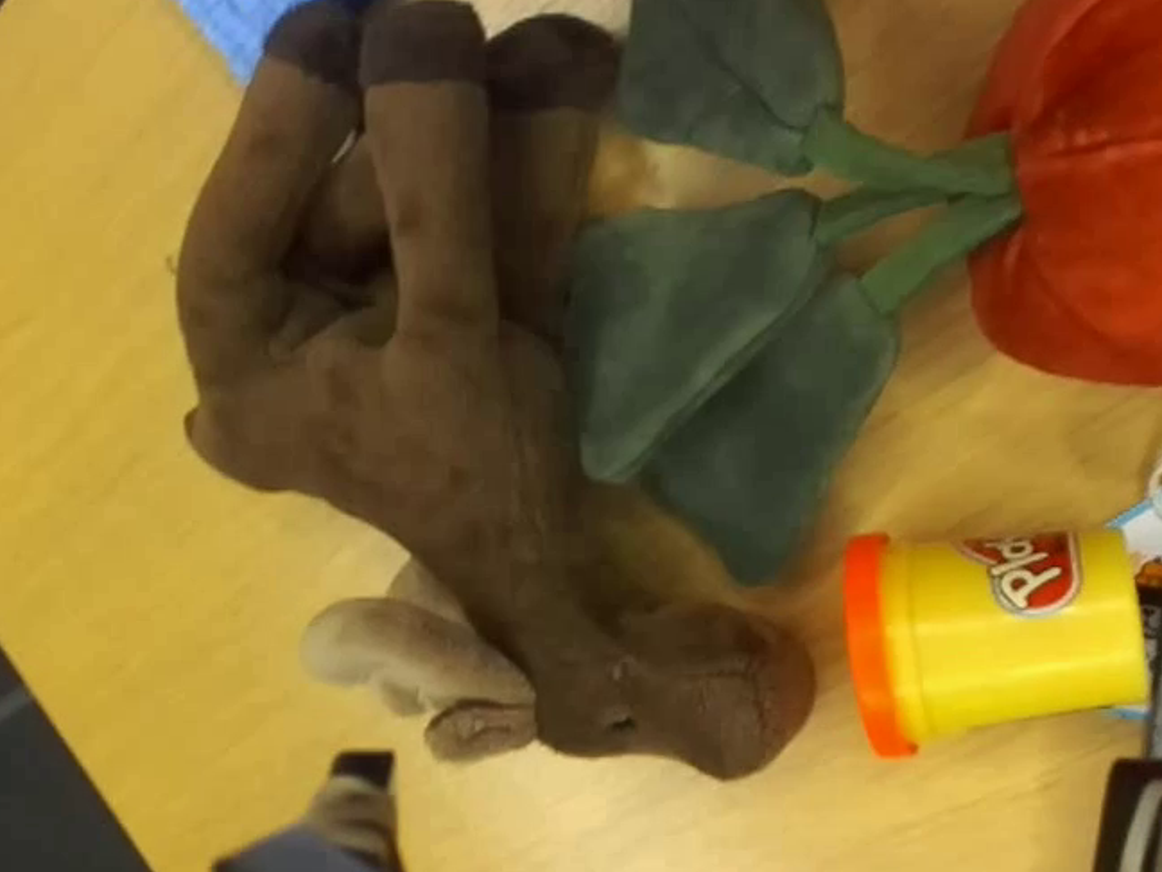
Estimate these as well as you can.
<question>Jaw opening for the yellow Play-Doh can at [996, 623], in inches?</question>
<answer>Probably around 1.5 in.</answer>
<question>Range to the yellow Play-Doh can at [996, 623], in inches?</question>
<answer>Roughly 10.5 in from the viewpoint.</answer>
